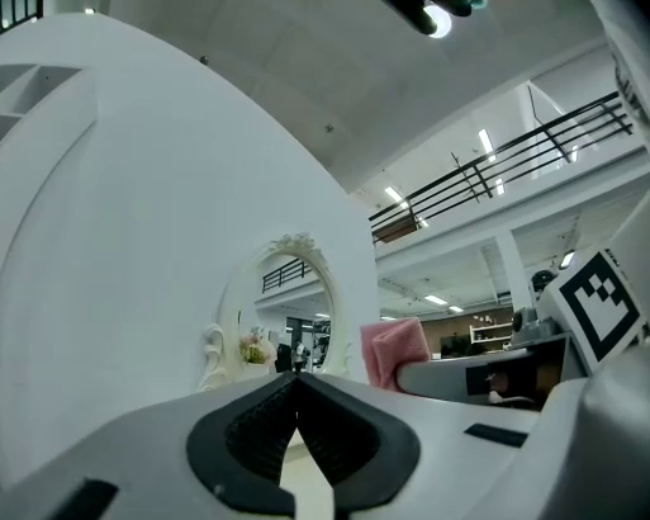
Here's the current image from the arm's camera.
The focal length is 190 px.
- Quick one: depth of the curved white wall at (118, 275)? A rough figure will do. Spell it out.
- Thirty-eight centimetres
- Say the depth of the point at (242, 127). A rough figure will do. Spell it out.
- One hundred four centimetres
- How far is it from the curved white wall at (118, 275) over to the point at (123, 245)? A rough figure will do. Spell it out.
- Eleven centimetres
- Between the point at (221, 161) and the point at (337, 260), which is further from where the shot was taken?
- The point at (337, 260)
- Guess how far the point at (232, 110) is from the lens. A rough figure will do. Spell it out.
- One hundred five centimetres
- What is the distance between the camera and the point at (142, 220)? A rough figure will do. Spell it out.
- Forty-nine centimetres
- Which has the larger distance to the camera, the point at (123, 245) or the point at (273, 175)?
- The point at (273, 175)
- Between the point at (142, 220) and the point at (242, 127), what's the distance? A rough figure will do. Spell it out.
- Ninety-one centimetres
